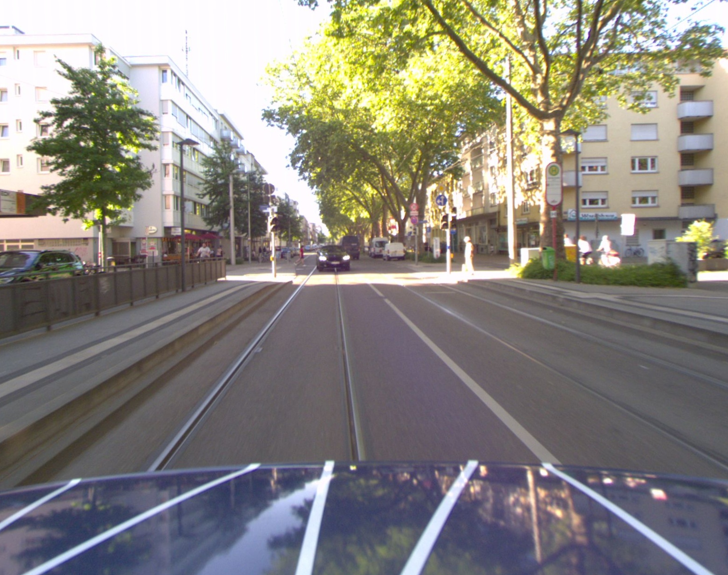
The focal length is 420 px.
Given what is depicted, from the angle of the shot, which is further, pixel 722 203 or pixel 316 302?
pixel 722 203

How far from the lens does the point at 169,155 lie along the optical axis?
3370cm

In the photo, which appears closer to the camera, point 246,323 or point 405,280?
point 246,323

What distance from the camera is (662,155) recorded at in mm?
35610

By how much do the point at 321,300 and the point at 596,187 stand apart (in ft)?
103

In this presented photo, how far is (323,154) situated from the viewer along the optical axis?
34447 mm

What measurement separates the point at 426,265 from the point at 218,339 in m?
26.7

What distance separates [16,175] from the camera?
1138 inches

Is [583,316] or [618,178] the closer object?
[583,316]

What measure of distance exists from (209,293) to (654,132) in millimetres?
38449

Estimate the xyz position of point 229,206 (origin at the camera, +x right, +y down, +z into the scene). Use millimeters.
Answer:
(-11931, -7160, 35726)

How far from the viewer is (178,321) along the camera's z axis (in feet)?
25.6

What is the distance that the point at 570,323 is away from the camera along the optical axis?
8.95 meters

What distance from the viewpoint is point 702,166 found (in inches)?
1437

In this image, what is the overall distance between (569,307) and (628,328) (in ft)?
5.72

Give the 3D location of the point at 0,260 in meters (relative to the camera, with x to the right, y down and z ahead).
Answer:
(-13.22, -0.97, 14.22)

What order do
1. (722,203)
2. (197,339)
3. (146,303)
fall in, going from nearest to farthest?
(197,339)
(146,303)
(722,203)

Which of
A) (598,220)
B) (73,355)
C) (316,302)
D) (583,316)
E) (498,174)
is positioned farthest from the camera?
(498,174)

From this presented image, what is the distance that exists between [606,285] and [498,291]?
3062 mm

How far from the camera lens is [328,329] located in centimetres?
870

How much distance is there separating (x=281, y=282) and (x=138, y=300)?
29.8 ft

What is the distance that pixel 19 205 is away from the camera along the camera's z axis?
14574 mm

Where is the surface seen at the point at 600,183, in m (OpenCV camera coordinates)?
(18.97, -8.57, 35.47)
